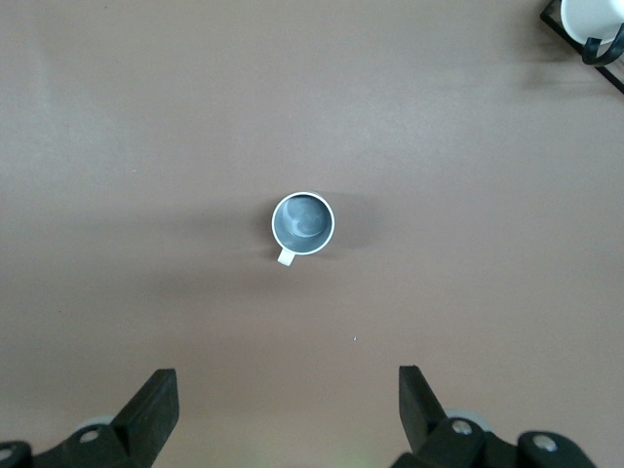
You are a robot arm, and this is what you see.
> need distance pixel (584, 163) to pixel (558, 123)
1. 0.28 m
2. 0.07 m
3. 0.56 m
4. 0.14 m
2
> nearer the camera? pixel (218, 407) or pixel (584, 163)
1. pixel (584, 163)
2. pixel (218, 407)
1
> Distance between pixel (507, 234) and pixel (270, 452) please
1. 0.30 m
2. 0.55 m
2
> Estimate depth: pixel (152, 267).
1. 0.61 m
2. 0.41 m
1
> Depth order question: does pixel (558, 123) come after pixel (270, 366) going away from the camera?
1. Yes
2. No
2
